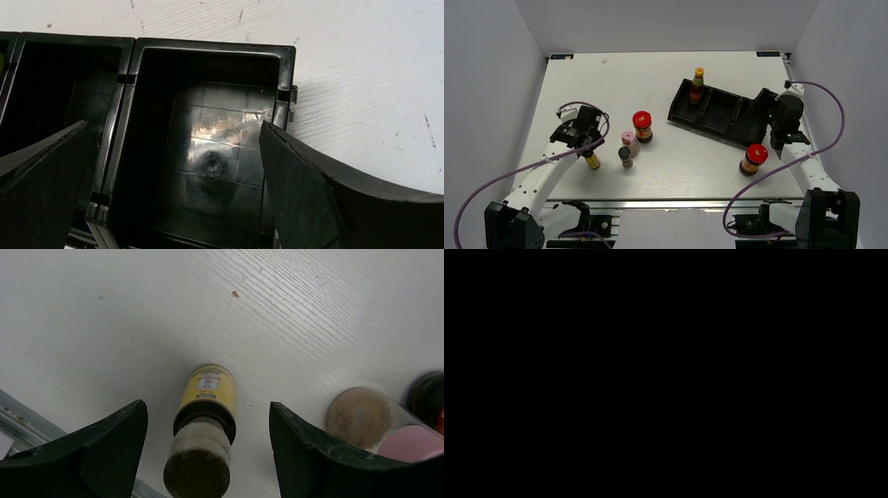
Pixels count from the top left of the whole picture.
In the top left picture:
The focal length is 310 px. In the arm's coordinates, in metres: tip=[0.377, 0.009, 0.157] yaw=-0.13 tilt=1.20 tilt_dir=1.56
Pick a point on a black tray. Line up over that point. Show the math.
Black tray: pixel (212, 47)
Where the gripper would land: (229, 157)
Error right in the image ≈ 0.004 m
Error up in the image ≈ 0.070 m
Image right, in the arm's axes = (cos(yaw), sin(yaw)) = (cos(-0.13), sin(-0.13)) = (0.992, -0.130)
Image up, in the arm's axes = (-sin(yaw), cos(yaw)) = (0.130, 0.992)
Move = error right × image right + error up × image up = 0.004 × (0.992, -0.130) + 0.070 × (0.130, 0.992) = (0.013, 0.069) m
Target = tip + move = (0.377, 0.009) + (0.013, 0.069) = (0.390, 0.078) m
Distance to move = √(0.013² + 0.069²) = 0.070 m
Lined up to begin with (within 0.02 m)? 0.070 ≥ 0.02, so no
